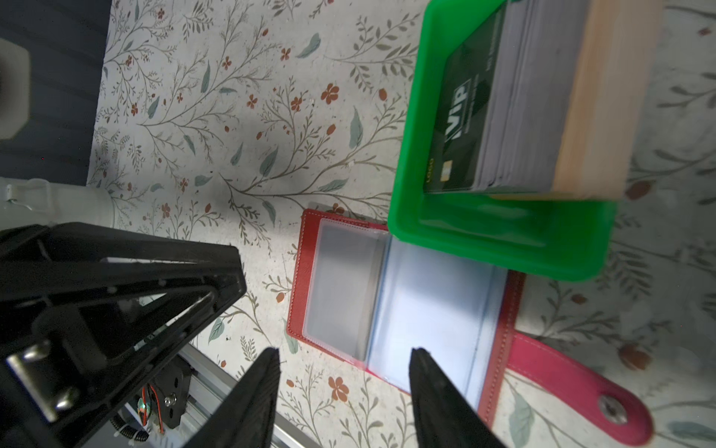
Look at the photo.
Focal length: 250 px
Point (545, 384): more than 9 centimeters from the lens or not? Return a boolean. true
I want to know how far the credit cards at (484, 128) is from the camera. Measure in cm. Estimated at 11.9 centimeters.
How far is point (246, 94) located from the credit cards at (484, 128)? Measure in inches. approx 9.2 inches
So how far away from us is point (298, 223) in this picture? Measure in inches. Roughly 8.8 inches.
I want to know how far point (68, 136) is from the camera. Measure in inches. The camera is 17.0 inches from point (68, 136).
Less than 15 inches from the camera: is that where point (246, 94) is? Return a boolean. true
